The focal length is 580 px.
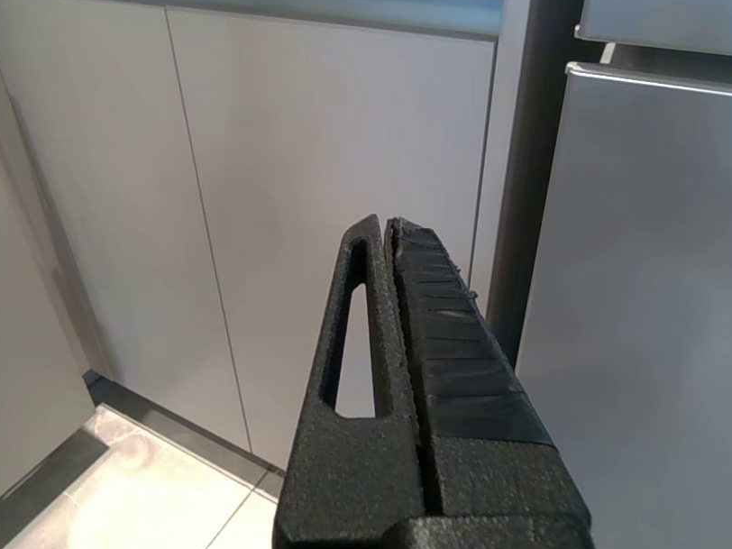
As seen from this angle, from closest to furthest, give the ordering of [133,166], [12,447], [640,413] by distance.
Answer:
[640,413], [133,166], [12,447]

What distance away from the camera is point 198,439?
93.9cm

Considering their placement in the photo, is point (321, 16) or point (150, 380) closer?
point (321, 16)

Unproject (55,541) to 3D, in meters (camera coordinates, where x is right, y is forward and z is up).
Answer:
(-0.473, 0.851, -0.406)

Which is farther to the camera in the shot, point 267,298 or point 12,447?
point 12,447

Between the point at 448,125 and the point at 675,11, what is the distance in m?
0.191

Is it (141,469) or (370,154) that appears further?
(141,469)

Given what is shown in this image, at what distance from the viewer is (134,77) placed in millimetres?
562

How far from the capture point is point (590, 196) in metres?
0.334

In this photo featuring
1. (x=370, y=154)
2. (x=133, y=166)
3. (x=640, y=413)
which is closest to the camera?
(x=640, y=413)

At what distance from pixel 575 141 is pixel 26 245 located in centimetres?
70.6

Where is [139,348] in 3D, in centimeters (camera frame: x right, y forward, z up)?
(-34.3, 85.0, -11.1)

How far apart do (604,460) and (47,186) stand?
2.375ft

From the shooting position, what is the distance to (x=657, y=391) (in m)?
0.373

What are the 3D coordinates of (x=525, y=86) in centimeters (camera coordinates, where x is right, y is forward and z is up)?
(11.0, 40.1, 13.1)

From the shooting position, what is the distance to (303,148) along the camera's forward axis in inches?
20.12

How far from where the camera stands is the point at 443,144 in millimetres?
447

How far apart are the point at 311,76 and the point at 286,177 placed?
10.6 cm

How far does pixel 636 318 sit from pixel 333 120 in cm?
27.8

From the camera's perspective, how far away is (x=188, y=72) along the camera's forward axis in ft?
1.723

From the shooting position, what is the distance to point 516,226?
0.469 m

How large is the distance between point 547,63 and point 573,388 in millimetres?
227

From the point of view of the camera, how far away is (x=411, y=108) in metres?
0.442
